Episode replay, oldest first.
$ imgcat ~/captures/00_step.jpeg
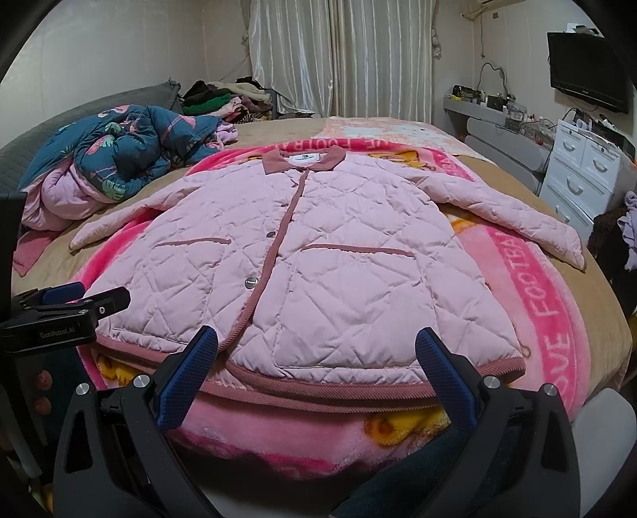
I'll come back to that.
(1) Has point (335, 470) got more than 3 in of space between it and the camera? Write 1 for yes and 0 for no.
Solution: 1
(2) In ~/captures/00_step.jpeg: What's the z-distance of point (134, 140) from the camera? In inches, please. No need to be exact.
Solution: 27 in
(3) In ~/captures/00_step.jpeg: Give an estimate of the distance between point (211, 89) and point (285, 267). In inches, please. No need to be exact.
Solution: 97 in
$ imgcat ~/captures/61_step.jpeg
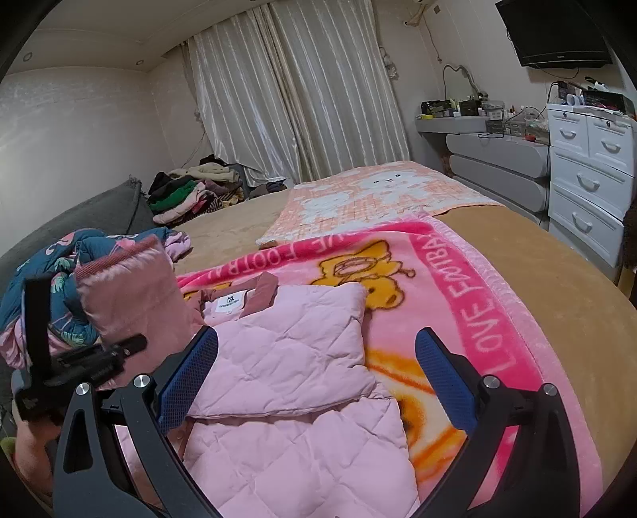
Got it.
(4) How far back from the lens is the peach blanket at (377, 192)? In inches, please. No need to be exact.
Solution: 38 in
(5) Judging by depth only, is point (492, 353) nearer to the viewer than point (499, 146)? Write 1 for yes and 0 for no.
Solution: 1
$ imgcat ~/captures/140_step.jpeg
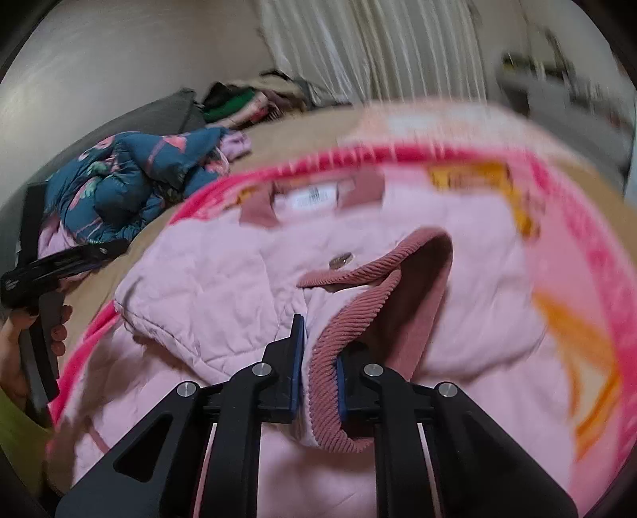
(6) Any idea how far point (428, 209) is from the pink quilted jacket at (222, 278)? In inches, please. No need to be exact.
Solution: 9 in
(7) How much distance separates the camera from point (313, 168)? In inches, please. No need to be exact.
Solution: 20 in
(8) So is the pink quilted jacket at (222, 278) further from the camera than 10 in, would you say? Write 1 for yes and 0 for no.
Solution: 0
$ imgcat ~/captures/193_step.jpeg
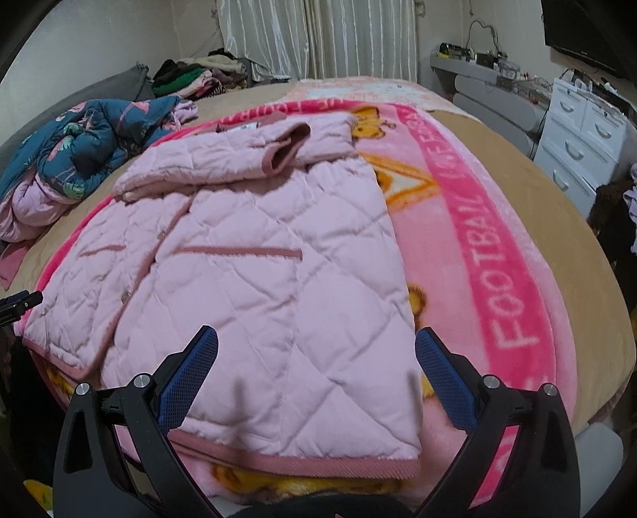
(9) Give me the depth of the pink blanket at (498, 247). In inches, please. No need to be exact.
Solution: 9 in
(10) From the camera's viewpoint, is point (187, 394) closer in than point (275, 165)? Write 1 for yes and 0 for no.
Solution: 1
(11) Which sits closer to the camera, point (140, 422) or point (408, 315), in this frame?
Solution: point (140, 422)
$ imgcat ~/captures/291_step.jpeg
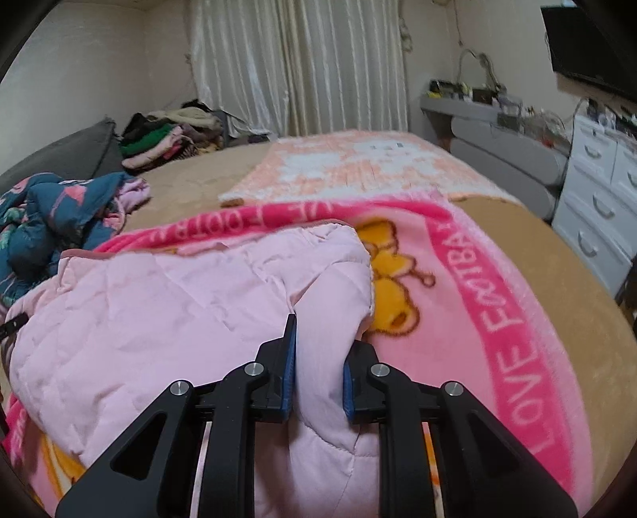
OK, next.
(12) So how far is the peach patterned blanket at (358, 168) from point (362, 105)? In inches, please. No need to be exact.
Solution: 74 in
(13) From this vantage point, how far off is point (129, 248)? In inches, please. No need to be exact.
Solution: 17 in
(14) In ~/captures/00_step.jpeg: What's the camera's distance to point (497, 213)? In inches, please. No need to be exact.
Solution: 14 in
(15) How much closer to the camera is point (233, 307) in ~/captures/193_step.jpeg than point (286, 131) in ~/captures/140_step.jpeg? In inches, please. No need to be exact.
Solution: 36 in
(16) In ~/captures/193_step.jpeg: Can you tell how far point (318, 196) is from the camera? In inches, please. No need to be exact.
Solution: 11 in
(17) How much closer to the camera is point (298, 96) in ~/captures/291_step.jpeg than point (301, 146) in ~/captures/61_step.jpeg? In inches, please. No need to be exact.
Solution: 17 in
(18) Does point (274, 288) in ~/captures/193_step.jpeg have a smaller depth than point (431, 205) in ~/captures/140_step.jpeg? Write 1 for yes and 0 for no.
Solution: 1
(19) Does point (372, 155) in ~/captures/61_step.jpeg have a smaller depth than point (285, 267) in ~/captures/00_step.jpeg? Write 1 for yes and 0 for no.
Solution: 0
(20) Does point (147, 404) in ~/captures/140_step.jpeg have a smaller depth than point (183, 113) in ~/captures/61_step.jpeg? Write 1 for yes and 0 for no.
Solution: 1
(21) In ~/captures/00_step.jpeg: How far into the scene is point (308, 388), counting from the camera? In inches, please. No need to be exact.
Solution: 6 in
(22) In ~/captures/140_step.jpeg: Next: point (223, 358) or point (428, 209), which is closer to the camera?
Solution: point (223, 358)
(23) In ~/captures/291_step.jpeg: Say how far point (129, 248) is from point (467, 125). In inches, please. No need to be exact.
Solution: 80 in
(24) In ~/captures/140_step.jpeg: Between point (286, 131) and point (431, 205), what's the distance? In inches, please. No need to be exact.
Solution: 42 in
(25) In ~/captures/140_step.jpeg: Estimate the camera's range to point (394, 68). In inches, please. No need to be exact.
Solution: 67 in
